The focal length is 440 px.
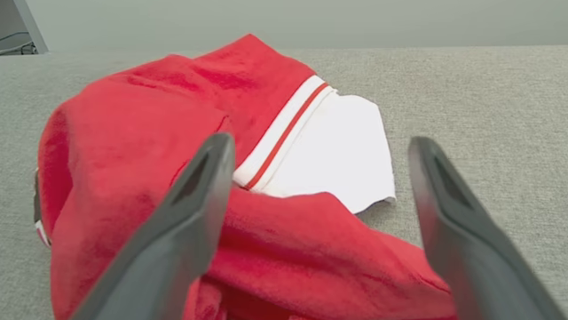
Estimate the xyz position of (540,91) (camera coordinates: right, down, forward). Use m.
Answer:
(0.206, -0.054, 0.335)

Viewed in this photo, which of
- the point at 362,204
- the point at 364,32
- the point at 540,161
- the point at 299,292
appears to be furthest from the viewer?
the point at 364,32

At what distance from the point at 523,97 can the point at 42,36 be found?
86.0 centimetres

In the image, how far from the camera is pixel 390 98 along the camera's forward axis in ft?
1.146

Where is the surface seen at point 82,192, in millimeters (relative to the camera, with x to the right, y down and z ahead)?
(-83, 13, 185)

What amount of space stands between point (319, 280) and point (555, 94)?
268mm

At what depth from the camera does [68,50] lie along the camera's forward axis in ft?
2.794

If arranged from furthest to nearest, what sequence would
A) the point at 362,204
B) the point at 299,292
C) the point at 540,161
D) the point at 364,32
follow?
the point at 364,32 → the point at 540,161 → the point at 362,204 → the point at 299,292

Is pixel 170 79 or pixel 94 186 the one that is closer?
pixel 94 186

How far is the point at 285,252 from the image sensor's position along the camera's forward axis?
180 millimetres

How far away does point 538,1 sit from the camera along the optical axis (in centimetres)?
58.2

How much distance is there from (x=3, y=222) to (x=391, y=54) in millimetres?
355

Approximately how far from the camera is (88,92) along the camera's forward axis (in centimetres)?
20.9

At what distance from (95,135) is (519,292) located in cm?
17.3

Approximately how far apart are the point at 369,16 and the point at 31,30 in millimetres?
654

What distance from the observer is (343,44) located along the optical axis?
2.289ft

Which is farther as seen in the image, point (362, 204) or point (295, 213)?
point (362, 204)

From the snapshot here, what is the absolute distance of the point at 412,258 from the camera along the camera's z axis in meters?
0.172

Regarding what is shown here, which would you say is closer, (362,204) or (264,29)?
(362,204)

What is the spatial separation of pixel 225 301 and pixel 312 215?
5.5cm

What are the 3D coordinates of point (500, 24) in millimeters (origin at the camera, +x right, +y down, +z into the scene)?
(325, -201, 617)

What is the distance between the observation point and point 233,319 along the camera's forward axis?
0.197 m

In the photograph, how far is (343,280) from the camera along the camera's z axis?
174 mm
